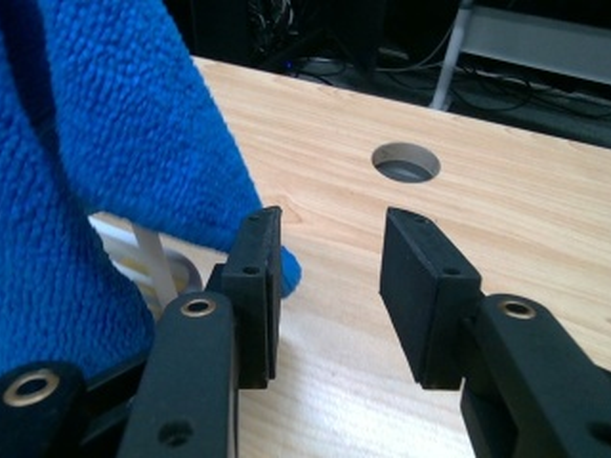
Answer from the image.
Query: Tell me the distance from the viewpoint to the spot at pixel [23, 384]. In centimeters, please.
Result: 5.5
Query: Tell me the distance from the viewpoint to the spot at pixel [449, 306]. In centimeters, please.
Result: 7.7
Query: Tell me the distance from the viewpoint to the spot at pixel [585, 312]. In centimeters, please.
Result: 21.7
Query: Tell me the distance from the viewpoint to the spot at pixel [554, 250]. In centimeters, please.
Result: 24.6
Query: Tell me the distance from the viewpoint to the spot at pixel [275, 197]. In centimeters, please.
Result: 27.4
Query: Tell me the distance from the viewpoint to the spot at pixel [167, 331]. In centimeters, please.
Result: 6.2
